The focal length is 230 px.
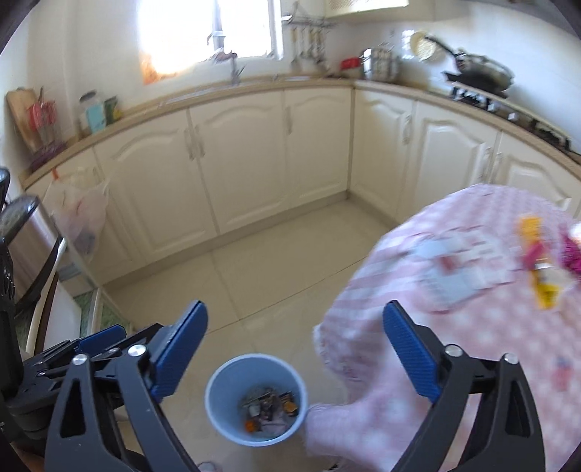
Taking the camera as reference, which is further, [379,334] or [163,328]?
[379,334]

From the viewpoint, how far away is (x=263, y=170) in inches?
43.65

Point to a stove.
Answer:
[503,110]

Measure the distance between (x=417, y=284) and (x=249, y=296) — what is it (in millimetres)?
916

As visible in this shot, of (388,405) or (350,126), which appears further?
(350,126)

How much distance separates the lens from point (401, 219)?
116.2 centimetres

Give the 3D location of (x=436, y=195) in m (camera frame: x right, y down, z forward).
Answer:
(0.661, -0.186, 0.897)

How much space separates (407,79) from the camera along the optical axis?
1.178m

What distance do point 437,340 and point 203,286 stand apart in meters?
1.094

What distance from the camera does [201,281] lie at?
1.064 meters

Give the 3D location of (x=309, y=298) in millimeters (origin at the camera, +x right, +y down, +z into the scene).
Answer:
(82, 264, 968)

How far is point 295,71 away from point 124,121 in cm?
123.3

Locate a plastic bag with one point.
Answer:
(82, 216)

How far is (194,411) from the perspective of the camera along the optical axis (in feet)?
1.952

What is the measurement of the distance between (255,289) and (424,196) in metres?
0.899

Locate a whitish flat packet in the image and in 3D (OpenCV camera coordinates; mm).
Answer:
(449, 273), at (119, 27, 143)

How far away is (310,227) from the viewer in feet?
4.353

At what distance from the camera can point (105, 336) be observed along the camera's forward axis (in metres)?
0.146

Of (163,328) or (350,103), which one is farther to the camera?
(350,103)

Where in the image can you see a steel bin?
[27, 235]

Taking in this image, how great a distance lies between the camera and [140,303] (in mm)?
958

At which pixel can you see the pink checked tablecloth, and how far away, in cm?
[483, 333], 10.1 cm
